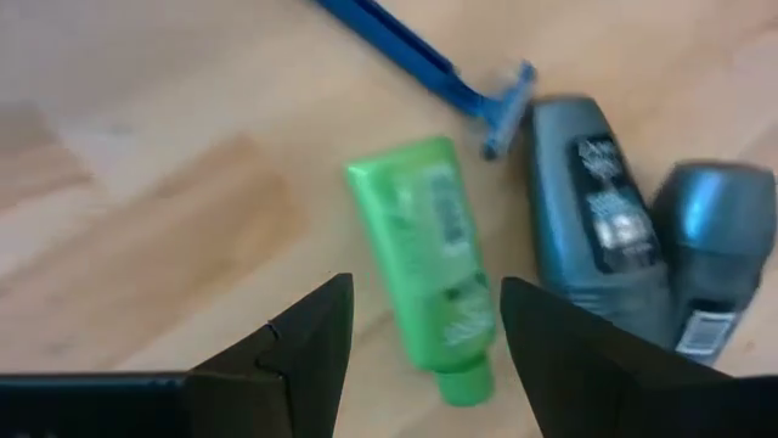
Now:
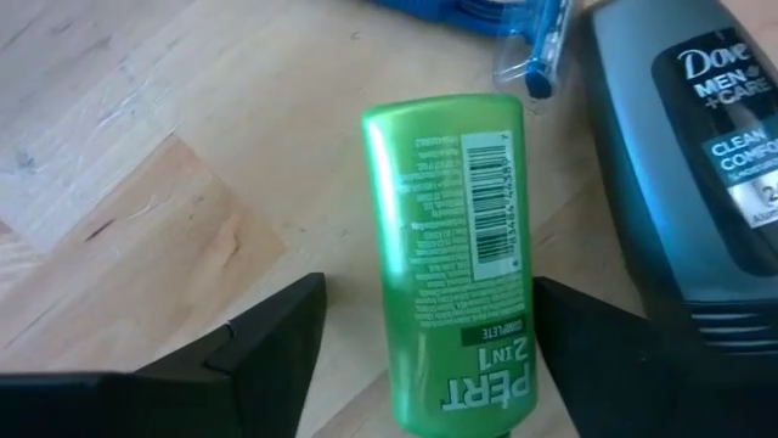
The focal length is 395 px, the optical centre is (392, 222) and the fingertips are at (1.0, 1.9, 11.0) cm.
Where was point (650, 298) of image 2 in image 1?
[547, 281]
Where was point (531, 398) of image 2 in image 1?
[494, 328]
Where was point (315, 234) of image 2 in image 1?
[334, 217]
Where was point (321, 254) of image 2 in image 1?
[338, 233]
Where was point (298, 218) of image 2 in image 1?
[324, 204]
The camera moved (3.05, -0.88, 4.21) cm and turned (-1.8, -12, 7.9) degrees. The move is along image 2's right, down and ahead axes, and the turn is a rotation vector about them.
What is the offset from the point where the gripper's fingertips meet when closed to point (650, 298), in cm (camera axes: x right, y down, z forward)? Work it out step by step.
In image 1: (547, 281)
Lens distortion: small
Corrected for the turn = (547, 281) rotated by (1.8, 12, -7.9) degrees = (659, 244)
Parallax in y = 244 - 298 = -54 px
Pixels from centre = 244 - 222 = 22 px
Depth = (focal length * move down - pixels from centre * move ahead) / parallax = (395 * (-0.88) - 22 * 4.21) / (-54) = (-347.6 - 92.62) / (-54) = -440.22 / (-54) = 8.2 cm
Right of the camera = (x - centre x) * depth / focal length = (650 - 392) * 8.2 / 395 = 5.4 cm
Down from the camera = (y - centre y) * depth / focal length = (298 - 222) * 8.2 / 395 = 1.6 cm
Offset = (right, down, depth) - fingertips = (5.4, 1.6, 8.2) - (1.0, 1.9, 11.0) = (4.4, -0.3, -2.8) cm
Between the fingers? maybe
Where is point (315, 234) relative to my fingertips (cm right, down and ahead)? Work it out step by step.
In image 1: (334, 217)
Lens distortion: small
Corrected for the turn = (334, 217) rotated by (1.8, 12, -7.9) degrees = (416, 207)
Parallax in x = 416 - 315 = 101 px
Pixels from centre = 416 - 392 = 24 px
Depth = (focal length * move right - pixels from centre * move ahead) / parallax = (395 * 3.05 - 24 * 4.21) / 101 = (1204.75 - 101.04) / 101 = 1103.71 / 101 = 10.9 cm
Right of the camera = (x - centre x) * depth / focal length = (315 - 392) * 10.9 / 395 = -2.1 cm
Down from the camera = (y - centre y) * depth / focal length = (234 - 222) * 10.9 / 395 = 0.3 cm
Offset = (right, down, depth) - fingertips = (-2.1, 0.3, 10.9) - (1.0, 1.9, 11.0) = (-3.1, -1.6, -0.1) cm
Between the fingers? maybe
